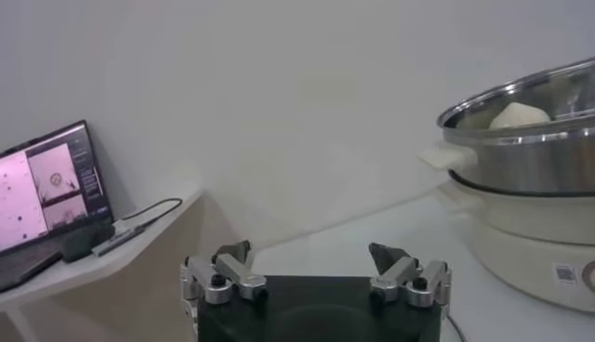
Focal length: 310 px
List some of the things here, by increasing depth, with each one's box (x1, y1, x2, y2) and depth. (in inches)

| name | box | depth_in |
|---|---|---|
| white electric steamer pot | [420, 59, 595, 312] | 12.0 |
| black laptop | [0, 121, 112, 292] | 28.4 |

